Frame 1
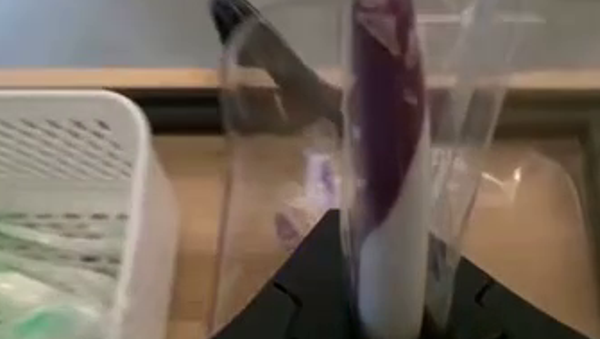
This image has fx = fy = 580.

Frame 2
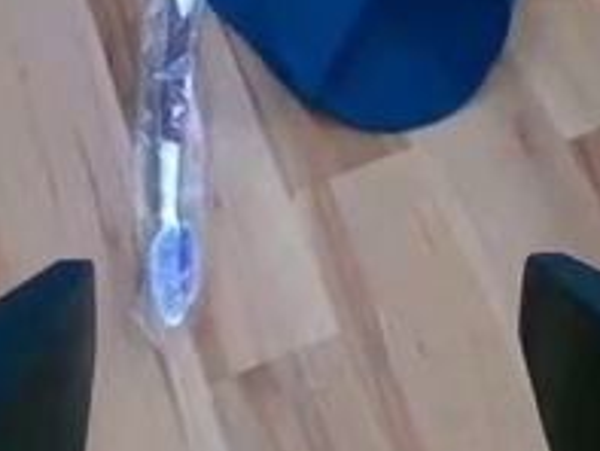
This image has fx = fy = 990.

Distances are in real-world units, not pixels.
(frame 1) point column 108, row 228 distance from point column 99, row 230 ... 0.5cm
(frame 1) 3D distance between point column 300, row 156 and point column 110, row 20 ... 131.7cm
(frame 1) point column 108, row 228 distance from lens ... 30.0cm
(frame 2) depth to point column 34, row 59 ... 36.5cm
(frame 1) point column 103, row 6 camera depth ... 147.8cm
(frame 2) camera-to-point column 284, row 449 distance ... 29.4cm
